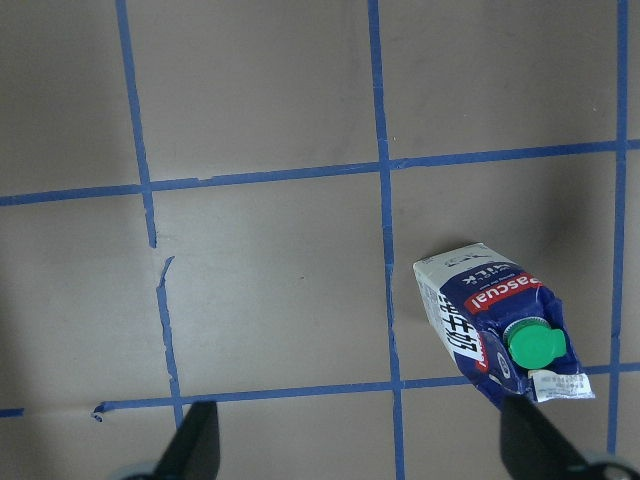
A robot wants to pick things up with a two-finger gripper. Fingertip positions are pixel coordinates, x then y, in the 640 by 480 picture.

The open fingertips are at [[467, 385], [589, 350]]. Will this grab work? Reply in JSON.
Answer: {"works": true}

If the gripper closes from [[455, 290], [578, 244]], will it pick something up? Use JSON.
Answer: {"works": false, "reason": "misses"}

